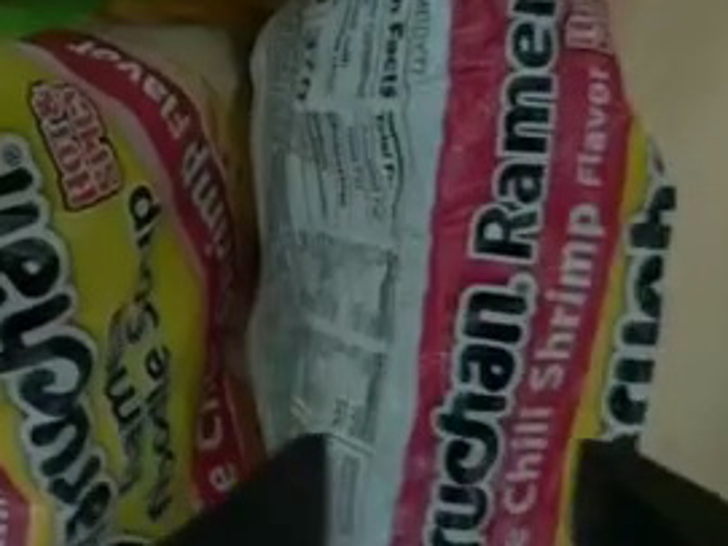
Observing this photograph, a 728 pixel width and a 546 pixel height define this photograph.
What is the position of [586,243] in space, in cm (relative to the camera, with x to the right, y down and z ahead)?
(2.8, -0.4, 10.8)

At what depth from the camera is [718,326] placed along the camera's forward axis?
23.4cm

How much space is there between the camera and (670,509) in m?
0.081

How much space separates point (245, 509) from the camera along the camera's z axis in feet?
0.262

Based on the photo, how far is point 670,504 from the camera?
3.21 inches

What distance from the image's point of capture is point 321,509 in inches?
3.66

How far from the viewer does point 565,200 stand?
0.108 m

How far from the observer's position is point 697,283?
9.11 inches

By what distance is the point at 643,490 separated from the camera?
3.34 inches

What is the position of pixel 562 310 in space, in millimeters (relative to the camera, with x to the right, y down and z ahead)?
(25, 5, 109)
